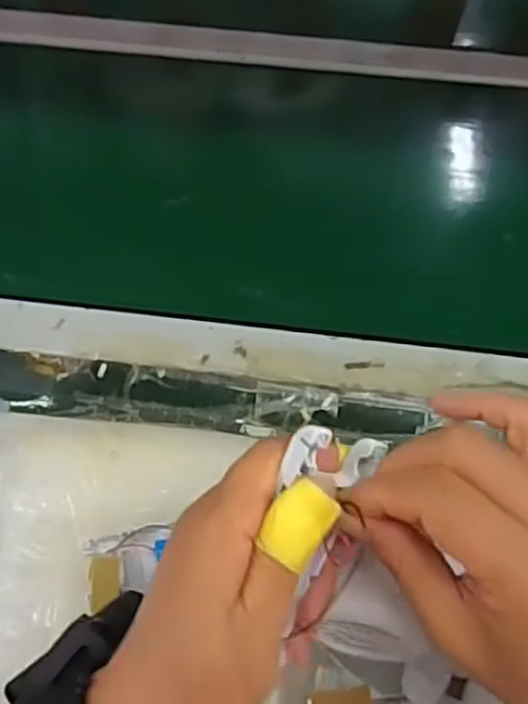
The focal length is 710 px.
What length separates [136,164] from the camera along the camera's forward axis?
135.5cm

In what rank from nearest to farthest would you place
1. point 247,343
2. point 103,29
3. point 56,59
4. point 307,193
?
point 247,343 < point 103,29 < point 56,59 < point 307,193

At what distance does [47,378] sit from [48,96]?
95.0cm

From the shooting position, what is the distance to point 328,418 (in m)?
0.476

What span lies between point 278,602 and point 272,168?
1207mm

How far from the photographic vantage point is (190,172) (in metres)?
1.385

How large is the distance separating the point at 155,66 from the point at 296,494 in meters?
1.189

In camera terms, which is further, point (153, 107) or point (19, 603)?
point (153, 107)

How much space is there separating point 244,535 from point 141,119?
120.1cm

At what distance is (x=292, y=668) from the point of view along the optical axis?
1.265ft

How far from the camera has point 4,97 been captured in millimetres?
1228

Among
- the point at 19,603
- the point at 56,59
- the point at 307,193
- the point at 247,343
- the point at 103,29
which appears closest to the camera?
the point at 19,603

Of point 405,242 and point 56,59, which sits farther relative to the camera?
point 405,242

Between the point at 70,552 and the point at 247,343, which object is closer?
the point at 70,552

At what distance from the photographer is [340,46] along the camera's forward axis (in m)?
0.665

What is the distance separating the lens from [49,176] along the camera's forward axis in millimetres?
1320

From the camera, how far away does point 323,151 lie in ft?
4.407

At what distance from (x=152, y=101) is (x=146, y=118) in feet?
0.114

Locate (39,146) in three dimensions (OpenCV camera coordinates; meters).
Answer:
(-0.424, -0.390, 1.292)

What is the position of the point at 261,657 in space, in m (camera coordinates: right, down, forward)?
(-0.001, 0.104, 0.250)

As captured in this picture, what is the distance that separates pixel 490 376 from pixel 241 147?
983mm

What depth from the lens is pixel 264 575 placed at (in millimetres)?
255

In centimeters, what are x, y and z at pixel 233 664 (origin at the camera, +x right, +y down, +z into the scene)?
(-1.1, 10.5, 24.8)
